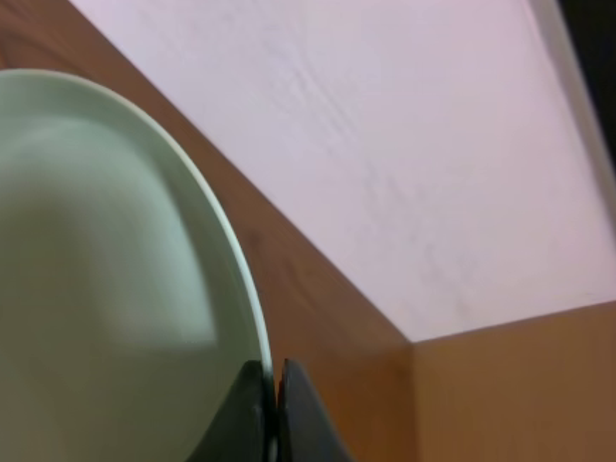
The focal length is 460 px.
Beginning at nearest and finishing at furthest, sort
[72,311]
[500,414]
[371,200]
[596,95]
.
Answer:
1. [72,311]
2. [596,95]
3. [371,200]
4. [500,414]

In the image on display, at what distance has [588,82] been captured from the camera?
490mm

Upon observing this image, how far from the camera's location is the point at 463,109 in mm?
514

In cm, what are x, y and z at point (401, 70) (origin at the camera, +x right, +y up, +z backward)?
(9.3, 16.3, -47.5)

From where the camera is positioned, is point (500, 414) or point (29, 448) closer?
point (29, 448)

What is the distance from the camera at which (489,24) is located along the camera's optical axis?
0.44m

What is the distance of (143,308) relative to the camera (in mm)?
104

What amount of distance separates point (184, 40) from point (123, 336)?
41.8 cm

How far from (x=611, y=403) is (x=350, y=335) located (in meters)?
0.38

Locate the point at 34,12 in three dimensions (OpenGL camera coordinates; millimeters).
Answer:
(-252, 202, -399)

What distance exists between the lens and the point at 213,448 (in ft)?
0.20

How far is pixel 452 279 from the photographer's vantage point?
74.8 centimetres

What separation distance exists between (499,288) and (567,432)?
0.22 metres

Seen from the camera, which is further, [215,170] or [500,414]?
[500,414]

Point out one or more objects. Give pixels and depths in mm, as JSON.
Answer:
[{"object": "pale mint-blue plate", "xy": [30, 289], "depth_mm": 113}]

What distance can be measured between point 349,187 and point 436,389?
43.8cm

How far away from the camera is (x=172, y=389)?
4.03 inches

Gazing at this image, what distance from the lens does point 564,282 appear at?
0.74 m
